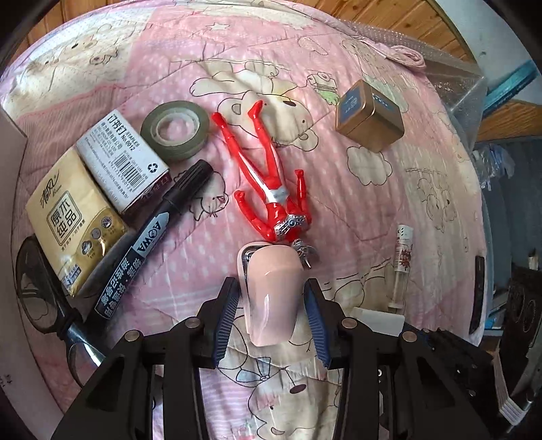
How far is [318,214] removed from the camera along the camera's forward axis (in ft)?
0.486

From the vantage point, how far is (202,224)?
4.73 inches

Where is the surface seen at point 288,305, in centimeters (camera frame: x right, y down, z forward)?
(1.0, 4.1, 10.6)

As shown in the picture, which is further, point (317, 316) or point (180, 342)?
point (317, 316)

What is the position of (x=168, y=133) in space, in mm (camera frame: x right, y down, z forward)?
(-70, -66, 120)

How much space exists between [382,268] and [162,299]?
0.172m

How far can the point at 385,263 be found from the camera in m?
0.166

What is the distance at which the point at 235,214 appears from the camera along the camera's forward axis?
12.8 cm

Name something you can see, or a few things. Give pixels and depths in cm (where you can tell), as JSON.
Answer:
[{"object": "tape roll", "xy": [174, 130], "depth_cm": 12.1}, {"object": "black marker", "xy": [152, 237], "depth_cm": 10.0}, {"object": "pink stapler", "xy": [273, 294], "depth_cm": 10.2}, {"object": "tissue pack", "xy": [73, 217]}]

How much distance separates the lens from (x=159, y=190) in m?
0.108

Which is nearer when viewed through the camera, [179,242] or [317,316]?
[317,316]

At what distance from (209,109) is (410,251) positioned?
0.216 metres

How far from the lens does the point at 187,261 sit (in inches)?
4.48

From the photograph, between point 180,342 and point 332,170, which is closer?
point 180,342

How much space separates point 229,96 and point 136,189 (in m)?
0.105

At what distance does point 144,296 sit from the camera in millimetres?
101

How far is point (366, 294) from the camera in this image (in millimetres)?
153

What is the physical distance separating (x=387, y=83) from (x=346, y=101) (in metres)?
0.198
